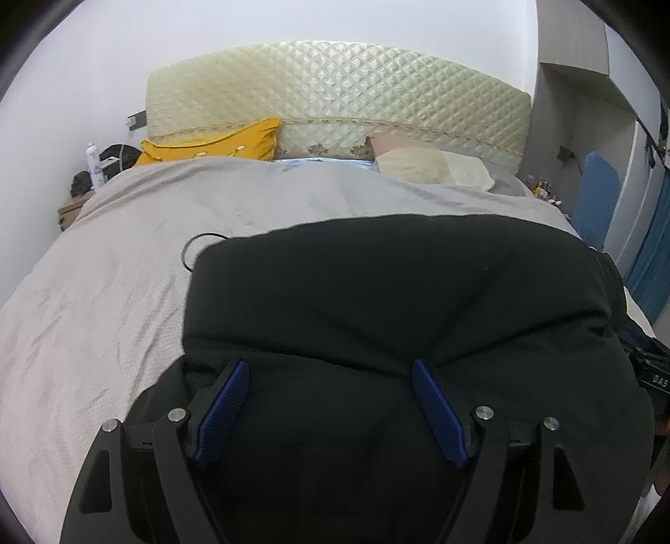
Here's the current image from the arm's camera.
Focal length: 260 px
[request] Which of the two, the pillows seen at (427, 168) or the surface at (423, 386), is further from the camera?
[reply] The pillows seen at (427, 168).
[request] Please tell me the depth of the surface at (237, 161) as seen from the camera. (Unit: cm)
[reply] 62.4 centimeters.
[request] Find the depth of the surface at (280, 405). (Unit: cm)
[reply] 10.2 centimeters.
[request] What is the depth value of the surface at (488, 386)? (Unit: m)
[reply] 0.101 meters.
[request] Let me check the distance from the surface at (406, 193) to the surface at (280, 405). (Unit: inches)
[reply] 22.2 inches.
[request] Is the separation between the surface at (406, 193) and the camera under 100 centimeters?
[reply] Yes.
